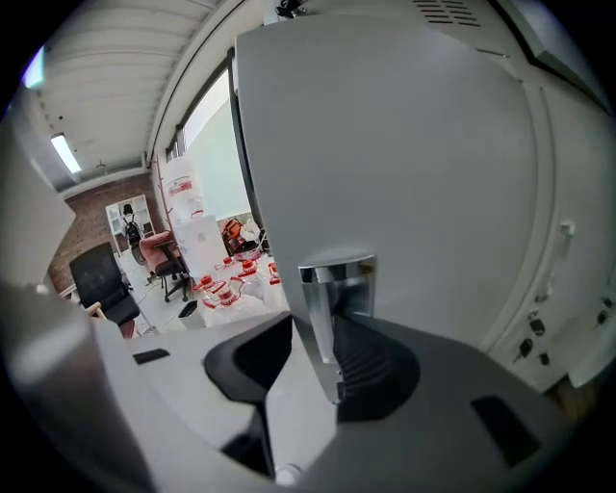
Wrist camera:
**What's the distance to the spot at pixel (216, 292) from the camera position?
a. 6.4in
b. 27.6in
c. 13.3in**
b.

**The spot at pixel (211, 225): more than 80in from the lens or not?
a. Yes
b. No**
b.

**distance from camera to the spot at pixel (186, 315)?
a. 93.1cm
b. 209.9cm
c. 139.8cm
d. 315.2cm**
a.

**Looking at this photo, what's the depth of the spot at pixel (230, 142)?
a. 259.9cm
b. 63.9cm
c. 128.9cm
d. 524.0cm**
c.

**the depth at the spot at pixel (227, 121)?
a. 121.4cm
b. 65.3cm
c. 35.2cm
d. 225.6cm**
a.

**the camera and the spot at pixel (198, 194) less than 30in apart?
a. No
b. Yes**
a.

